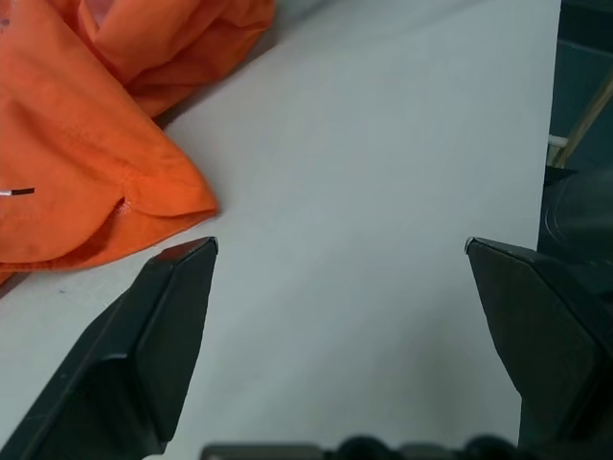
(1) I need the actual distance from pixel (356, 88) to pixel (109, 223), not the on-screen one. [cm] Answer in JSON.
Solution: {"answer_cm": 16.8}
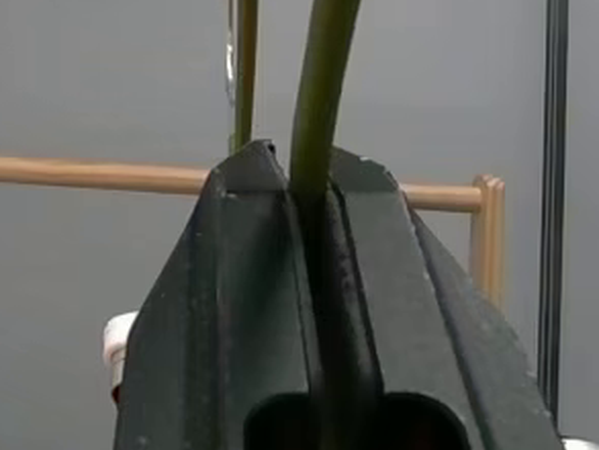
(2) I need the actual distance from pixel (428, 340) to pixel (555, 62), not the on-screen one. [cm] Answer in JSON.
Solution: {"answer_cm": 145.2}
